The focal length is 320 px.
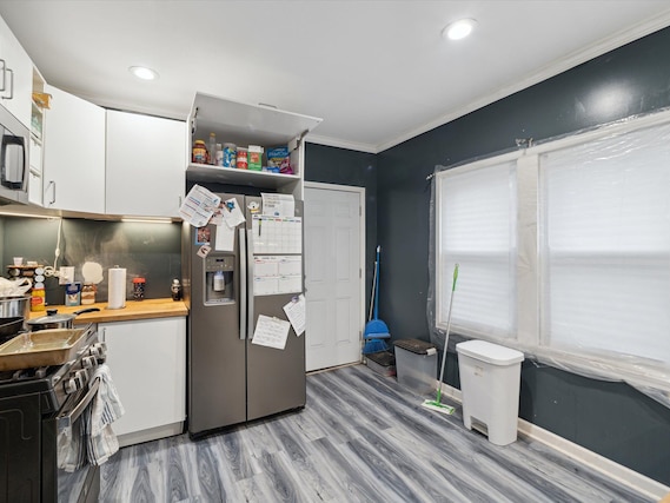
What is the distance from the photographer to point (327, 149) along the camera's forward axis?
11.4ft

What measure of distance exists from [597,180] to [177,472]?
3038 mm

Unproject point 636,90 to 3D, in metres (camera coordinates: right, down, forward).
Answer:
(1.66, -0.89, 1.84)

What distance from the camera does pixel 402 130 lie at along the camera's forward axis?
129 inches

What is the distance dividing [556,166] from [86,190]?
3115mm

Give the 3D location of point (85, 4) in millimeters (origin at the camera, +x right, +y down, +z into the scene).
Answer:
(-1229, -1215, 1504)

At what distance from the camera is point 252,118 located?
2340 millimetres

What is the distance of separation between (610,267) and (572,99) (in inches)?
42.4

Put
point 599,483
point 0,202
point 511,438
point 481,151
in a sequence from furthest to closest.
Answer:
1. point 481,151
2. point 511,438
3. point 599,483
4. point 0,202

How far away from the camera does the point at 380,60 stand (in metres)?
2.07

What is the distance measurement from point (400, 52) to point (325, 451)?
258 centimetres

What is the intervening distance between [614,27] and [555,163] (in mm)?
740

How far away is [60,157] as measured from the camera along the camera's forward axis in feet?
6.35

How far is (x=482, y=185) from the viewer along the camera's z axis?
2.61m

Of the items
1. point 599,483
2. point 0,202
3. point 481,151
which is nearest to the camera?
point 0,202

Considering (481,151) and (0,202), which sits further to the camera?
(481,151)

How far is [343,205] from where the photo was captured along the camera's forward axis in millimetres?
3596

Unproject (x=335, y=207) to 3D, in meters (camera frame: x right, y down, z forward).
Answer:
(-0.01, -0.48, 3.54)

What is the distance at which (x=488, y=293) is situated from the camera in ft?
8.49

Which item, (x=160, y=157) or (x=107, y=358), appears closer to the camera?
(x=107, y=358)

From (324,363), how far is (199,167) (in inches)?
92.6

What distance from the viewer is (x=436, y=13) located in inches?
65.8

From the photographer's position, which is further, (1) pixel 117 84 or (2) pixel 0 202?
(1) pixel 117 84
